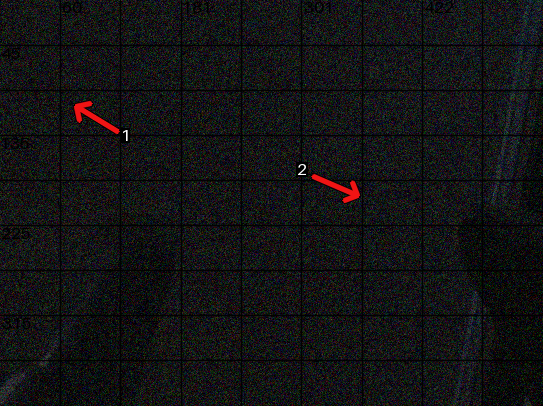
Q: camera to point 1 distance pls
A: The z-distance from the camera to point 1 is 23.2 cm.
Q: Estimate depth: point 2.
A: Point 2 sits 19.8 cm from the camera.
